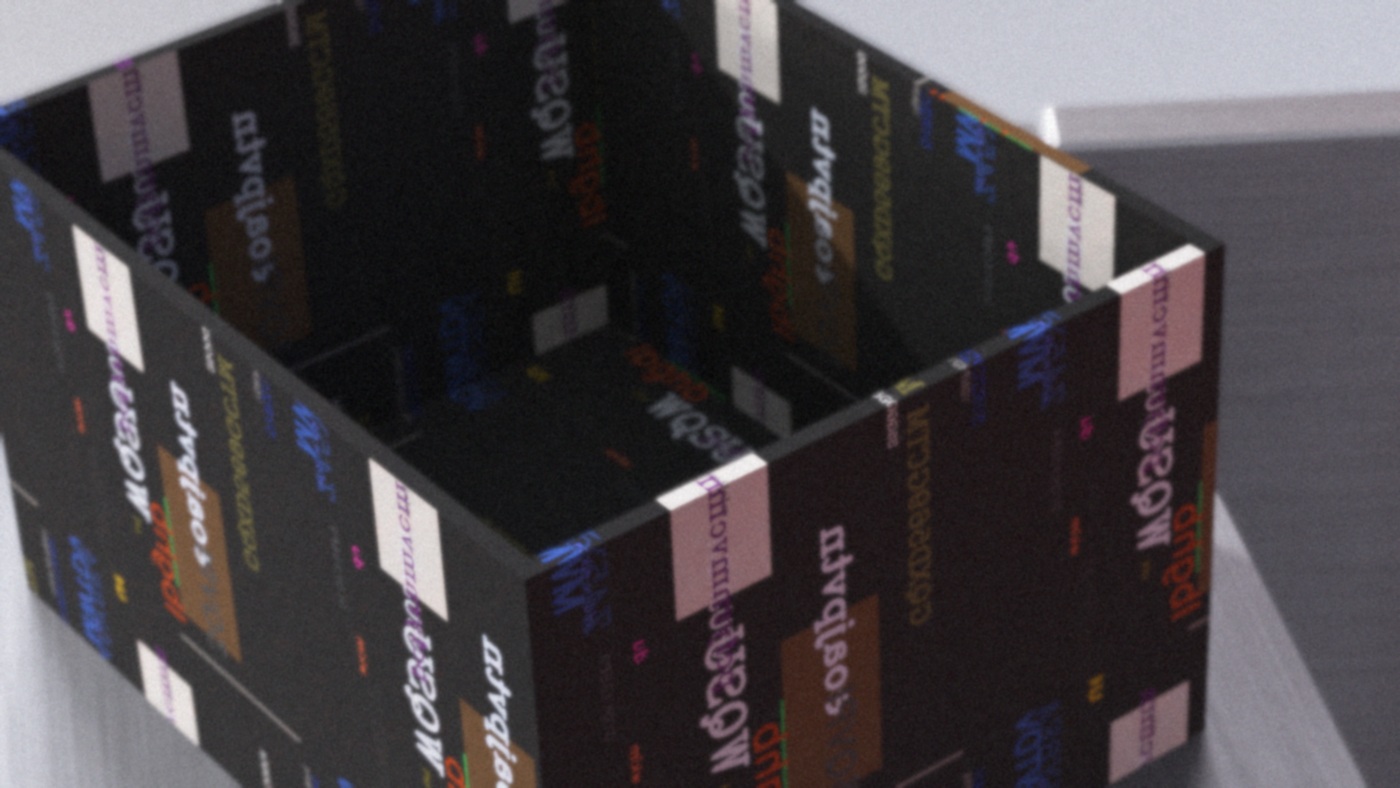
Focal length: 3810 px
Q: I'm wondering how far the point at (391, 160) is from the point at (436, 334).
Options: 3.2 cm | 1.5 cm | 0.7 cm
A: 3.2 cm
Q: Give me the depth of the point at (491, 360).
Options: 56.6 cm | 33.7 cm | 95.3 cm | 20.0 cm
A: 56.6 cm
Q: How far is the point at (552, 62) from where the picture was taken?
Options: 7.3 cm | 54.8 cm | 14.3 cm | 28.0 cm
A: 54.8 cm
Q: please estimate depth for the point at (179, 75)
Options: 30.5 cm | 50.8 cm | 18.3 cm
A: 50.8 cm
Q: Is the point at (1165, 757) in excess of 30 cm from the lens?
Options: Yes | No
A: Yes
